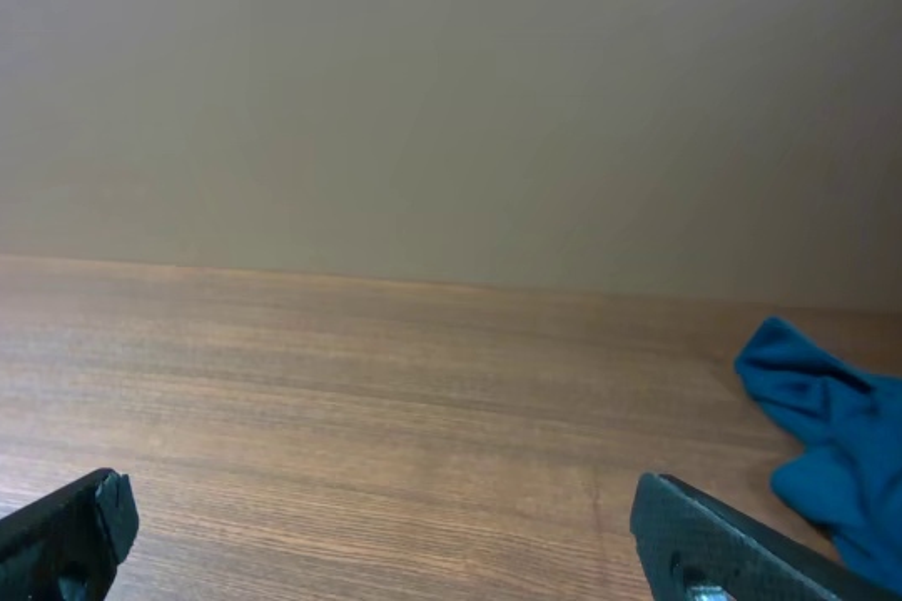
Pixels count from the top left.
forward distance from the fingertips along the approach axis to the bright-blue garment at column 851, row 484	17 centimeters.
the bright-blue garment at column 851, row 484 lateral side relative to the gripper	Right.
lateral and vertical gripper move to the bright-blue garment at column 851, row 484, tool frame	Right: 27 centimeters, down: 16 centimeters.
